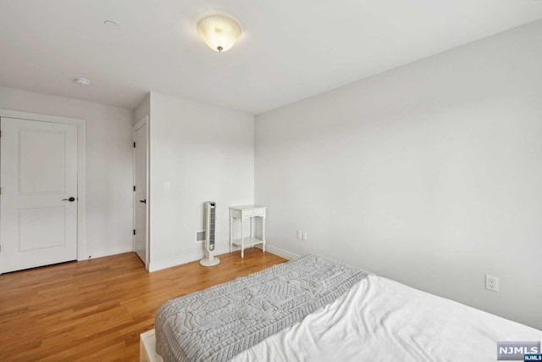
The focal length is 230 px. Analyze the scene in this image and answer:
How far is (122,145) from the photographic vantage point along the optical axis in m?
3.78

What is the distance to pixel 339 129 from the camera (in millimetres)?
2924

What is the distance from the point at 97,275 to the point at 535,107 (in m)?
4.64

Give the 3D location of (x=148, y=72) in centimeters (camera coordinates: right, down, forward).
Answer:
(-132, -117, 250)

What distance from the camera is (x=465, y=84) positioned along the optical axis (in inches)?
77.5

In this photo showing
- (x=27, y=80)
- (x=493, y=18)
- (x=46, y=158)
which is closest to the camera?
(x=493, y=18)

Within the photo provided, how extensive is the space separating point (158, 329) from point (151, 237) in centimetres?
208

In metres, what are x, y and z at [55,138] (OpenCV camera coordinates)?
(-3.03, -0.60, 3.25)

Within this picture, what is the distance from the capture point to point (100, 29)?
5.83 ft

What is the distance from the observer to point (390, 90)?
244 cm

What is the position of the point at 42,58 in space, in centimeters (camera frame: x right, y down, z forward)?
(-218, -117, 221)

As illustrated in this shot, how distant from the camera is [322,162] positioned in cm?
313

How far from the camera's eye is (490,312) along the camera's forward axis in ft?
6.12

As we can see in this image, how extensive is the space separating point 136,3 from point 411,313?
8.29ft

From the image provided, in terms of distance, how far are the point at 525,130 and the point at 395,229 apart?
1.27 metres

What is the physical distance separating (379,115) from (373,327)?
6.89ft

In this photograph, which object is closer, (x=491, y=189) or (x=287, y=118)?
(x=491, y=189)

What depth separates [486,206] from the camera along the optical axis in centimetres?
188

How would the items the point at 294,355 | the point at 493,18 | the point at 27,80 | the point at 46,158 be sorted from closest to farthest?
1. the point at 294,355
2. the point at 493,18
3. the point at 27,80
4. the point at 46,158

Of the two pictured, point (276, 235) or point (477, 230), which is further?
point (276, 235)

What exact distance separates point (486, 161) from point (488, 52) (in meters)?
0.87

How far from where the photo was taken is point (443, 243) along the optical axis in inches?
82.6

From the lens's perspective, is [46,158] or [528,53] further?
[46,158]
